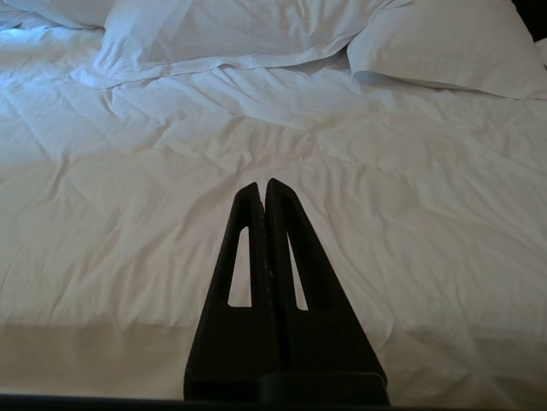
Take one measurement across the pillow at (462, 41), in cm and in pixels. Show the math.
Actual size ≈ 37.7 cm
Edges: (366, 27), (538, 53)
Size in pixels = √((538 - 366)² + (53 - 27)²) = 174 px
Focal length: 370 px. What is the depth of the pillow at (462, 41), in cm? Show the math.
Depth = focal length × actual size / size in pixels = 370 × 37.7 / 174 = 80.2 cm
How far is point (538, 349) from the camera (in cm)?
42.8
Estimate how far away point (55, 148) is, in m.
0.68
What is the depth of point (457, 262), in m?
0.47
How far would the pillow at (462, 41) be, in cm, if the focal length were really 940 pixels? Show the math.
Depth = focal length × actual size / size in pixels = 940 × 37.7 / 174 = 203.7 cm
